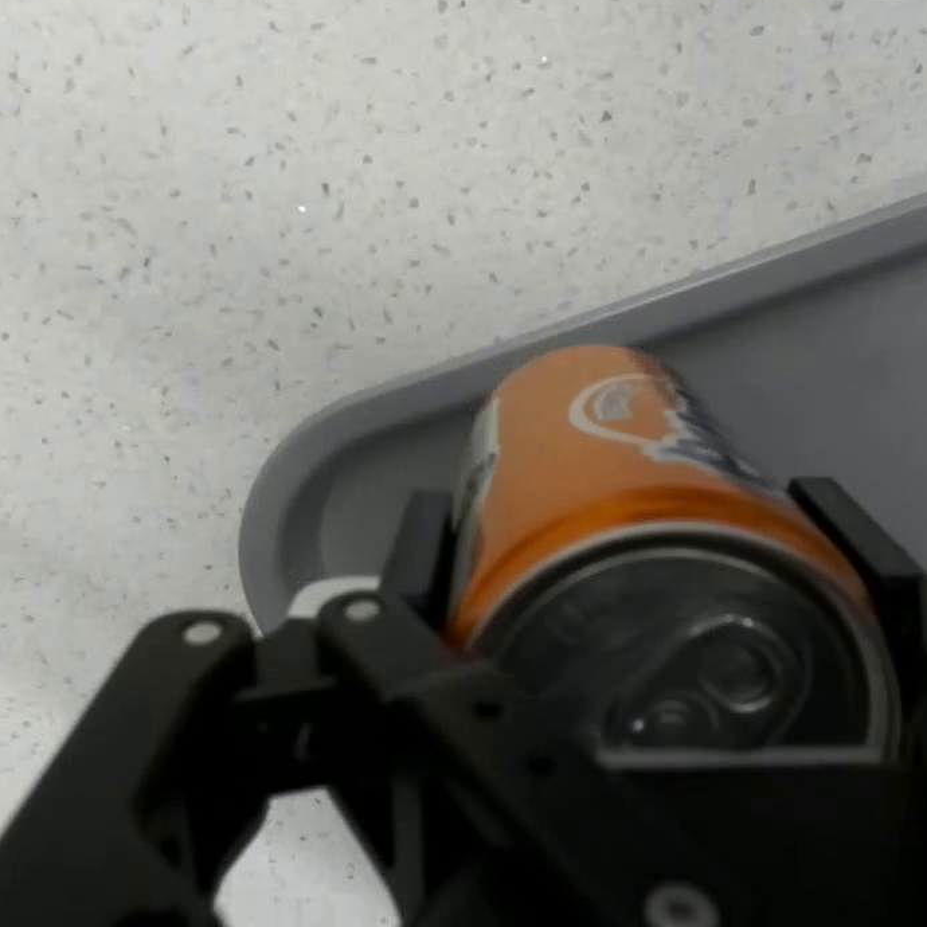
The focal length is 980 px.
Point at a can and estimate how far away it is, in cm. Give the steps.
Pixel: (658, 593)
Opposite edges: (455, 543), (841, 553)
Size in the image = √((841 − 455)² + (553 − 543)²) = 386 px
Actual size ≈ 5.4 cm
Distance = focal length × actual size ÷ size in the image = 980 × 5.4 ÷ 386 = 13.7 cm
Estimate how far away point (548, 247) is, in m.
0.245
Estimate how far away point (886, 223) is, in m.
0.220
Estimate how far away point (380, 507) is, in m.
0.276
